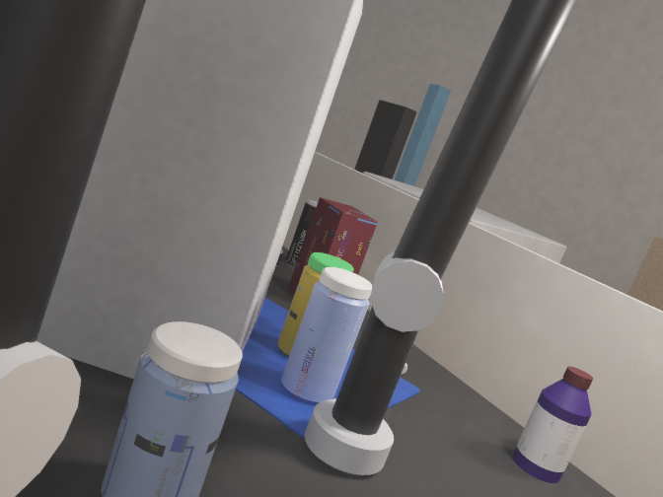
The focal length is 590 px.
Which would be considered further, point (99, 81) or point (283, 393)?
point (283, 393)

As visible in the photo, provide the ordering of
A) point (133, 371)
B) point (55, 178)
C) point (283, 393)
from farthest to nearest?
point (283, 393) → point (133, 371) → point (55, 178)

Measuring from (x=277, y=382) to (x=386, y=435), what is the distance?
161mm

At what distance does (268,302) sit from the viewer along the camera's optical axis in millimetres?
936

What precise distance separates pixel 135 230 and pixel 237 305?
0.117m

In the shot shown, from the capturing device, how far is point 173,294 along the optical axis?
0.564 meters

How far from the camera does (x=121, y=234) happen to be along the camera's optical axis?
554 millimetres

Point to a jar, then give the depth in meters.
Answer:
[174,413], 0.384 meters

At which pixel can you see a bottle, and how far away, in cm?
(554,427), 66.5 cm

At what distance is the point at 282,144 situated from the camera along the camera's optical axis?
1.747ft

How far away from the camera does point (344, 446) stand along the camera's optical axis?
1.777 ft

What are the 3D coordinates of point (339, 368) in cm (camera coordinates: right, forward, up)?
(0.9, 65.5, -13.3)

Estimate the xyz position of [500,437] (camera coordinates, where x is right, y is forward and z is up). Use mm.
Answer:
(215, 752, -241)

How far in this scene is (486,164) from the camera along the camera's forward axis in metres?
0.504

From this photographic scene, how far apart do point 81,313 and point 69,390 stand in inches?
12.37

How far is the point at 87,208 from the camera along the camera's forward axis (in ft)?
1.804

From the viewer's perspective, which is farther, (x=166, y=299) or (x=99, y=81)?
(x=166, y=299)

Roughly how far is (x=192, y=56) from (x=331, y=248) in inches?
18.89

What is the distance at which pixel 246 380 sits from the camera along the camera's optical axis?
0.661 meters
